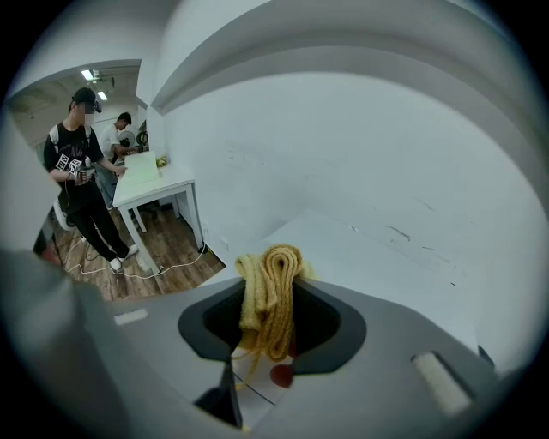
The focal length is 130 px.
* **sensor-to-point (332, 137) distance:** 0.29 m
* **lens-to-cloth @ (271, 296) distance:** 0.08 m
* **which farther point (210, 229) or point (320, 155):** point (210, 229)
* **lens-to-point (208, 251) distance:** 1.28 m
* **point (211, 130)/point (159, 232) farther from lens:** point (159, 232)
